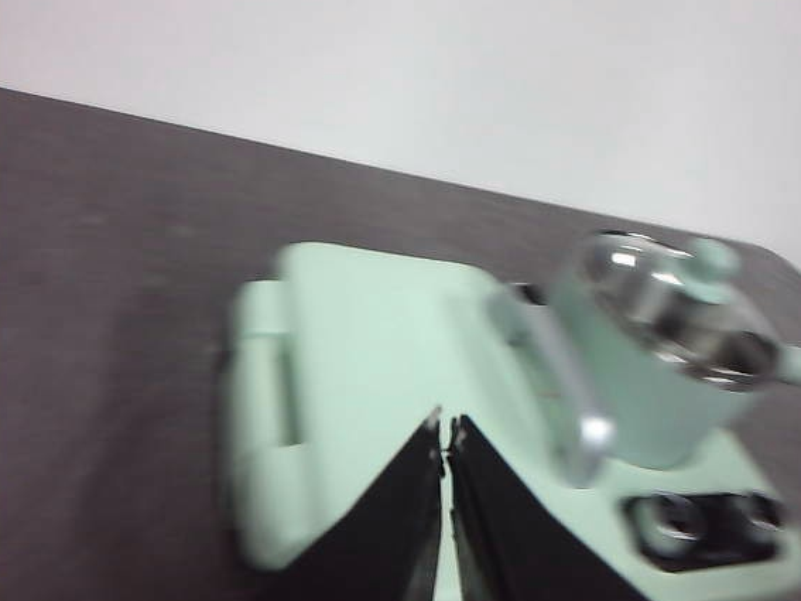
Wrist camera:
The side-to-side move that centers the gripper on the steamer seen at 677,368 is 136 mm to the right.
Only counting the approach direction, the steamer seen at 677,368 is forward of the fingertip plane by 236 mm.
